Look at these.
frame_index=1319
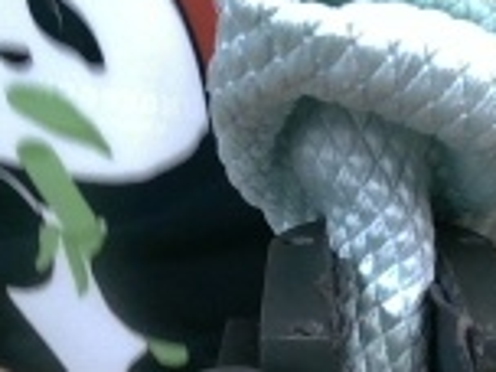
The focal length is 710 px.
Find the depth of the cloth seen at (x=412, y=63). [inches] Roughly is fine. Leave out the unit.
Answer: 3
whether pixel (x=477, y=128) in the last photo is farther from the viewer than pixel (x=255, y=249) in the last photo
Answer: no
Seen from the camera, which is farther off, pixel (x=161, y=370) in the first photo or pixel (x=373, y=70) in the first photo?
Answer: pixel (x=161, y=370) in the first photo
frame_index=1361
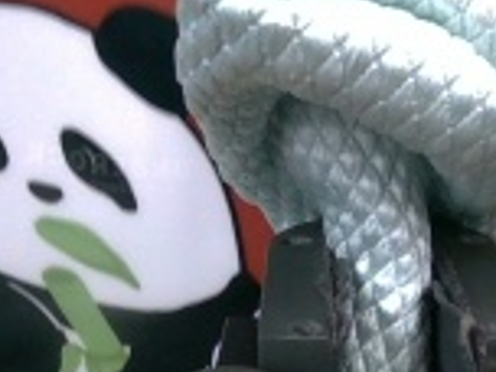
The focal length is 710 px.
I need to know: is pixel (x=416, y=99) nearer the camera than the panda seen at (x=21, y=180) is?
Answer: yes
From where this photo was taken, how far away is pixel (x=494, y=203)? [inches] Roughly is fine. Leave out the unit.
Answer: 3
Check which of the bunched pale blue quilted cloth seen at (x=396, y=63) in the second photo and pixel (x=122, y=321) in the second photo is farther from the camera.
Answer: pixel (x=122, y=321) in the second photo
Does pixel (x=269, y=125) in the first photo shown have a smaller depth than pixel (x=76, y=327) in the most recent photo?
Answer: yes
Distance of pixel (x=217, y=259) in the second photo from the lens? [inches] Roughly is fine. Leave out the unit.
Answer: 5
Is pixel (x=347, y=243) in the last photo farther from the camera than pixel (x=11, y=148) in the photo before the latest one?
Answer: no
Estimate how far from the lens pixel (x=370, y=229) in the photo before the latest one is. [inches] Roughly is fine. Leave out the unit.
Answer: 3
